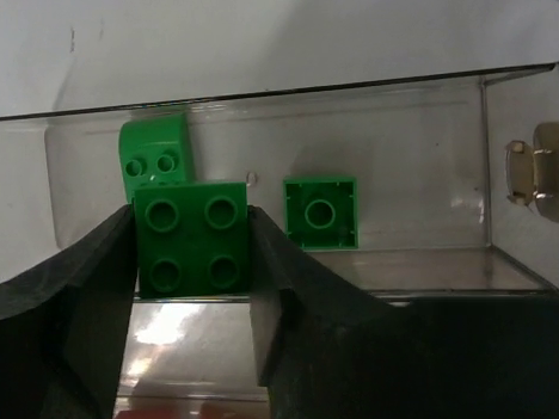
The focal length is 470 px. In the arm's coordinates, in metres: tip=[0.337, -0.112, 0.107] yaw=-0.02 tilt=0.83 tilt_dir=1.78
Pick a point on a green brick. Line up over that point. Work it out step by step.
Green brick: pixel (190, 225)
Where the gripper would land: (191, 219)
Gap right in the picture ~ 0.005 m
Gap up in the picture ~ 0.002 m
Picture right, in the arm's axes = (cos(yaw), sin(yaw)) = (cos(-0.02), sin(-0.02)) = (1.000, -0.020)
Picture up, in the arm's axes = (-sin(yaw), cos(yaw)) = (0.020, 1.000)
Move = gap right * picture right + gap up * picture up = 0.005 * (1.000, -0.020) + 0.002 * (0.020, 1.000) = (0.005, 0.002) m
Target = tip + move = (0.337, -0.112) + (0.005, 0.002) = (0.342, -0.110) m
Distance to move = sqrt(0.005**2 + 0.002**2) = 0.005 m
Lined up already (within 0.02 m)? 0.005 < 0.02, so yes
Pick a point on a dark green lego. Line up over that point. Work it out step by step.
Dark green lego: pixel (155, 145)
Where the gripper would land: (191, 219)
Gap right in the picture ~ -0.035 m
Gap up in the picture ~ 0.021 m
Picture right, in the arm's axes = (cos(yaw), sin(yaw)) = (cos(-0.02), sin(-0.02)) = (1.000, -0.020)
Picture up, in the arm's axes = (-sin(yaw), cos(yaw)) = (0.020, 1.000)
Move = gap right * picture right + gap up * picture up = -0.035 * (1.000, -0.020) + 0.021 * (0.020, 1.000) = (-0.035, 0.022) m
Target = tip + move = (0.337, -0.112) + (-0.035, 0.022) = (0.302, -0.090) m
Distance to move = sqrt((-0.035)**2 + 0.022**2) = 0.041 m
Lined up already (within 0.02 m)? 0.041 >= 0.02, so no
